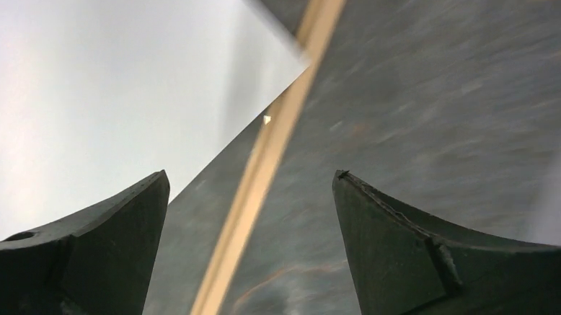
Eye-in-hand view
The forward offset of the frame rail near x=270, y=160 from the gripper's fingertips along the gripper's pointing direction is 8.5 centimetres.
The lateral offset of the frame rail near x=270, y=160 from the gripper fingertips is 1.7 centimetres right.
